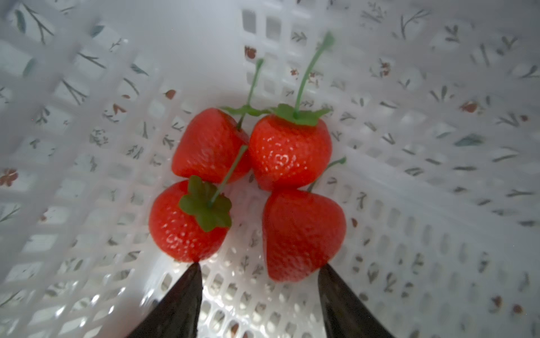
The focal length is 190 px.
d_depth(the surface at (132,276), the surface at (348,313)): 5.7 cm
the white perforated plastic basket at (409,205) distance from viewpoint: 11.0 cm
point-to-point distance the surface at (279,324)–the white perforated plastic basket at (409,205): 10.0 cm
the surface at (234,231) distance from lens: 12.1 cm
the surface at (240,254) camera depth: 11.9 cm
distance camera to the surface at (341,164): 12.1 cm
